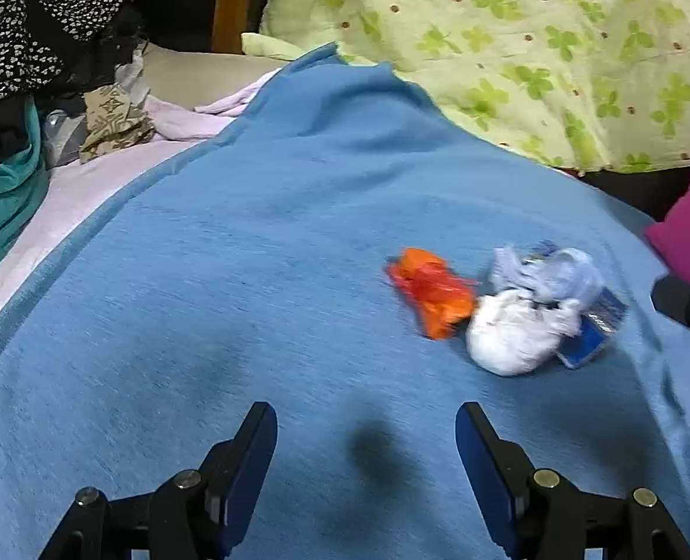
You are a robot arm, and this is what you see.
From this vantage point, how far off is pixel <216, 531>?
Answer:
Around 2.3 inches
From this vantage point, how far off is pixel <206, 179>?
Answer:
Around 13.0 inches
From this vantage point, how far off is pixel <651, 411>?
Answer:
Around 7.2 inches
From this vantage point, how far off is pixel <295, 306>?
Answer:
Around 8.6 inches
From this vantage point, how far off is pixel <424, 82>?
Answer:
Around 26.4 inches
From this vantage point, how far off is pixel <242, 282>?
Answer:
Around 9.0 inches
